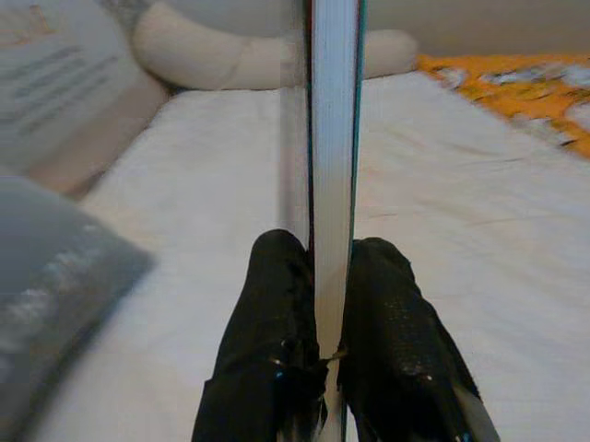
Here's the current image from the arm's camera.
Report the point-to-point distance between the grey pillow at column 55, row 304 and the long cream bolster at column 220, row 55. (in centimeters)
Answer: 82.2
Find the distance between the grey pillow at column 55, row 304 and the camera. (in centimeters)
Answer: 27.3
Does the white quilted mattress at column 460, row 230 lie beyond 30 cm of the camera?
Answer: Yes
